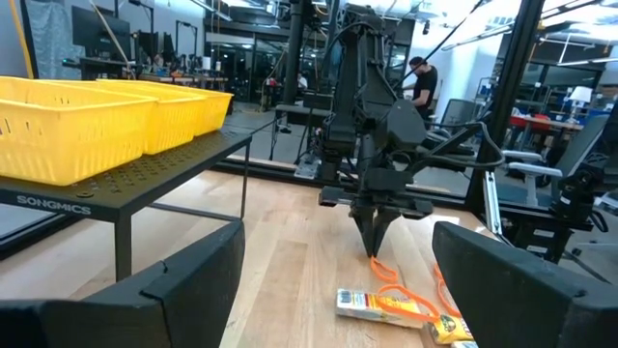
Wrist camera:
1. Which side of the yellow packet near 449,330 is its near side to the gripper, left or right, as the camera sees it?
left
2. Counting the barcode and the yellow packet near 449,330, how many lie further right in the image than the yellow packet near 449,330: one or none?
none
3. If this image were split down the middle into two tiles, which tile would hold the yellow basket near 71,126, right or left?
left
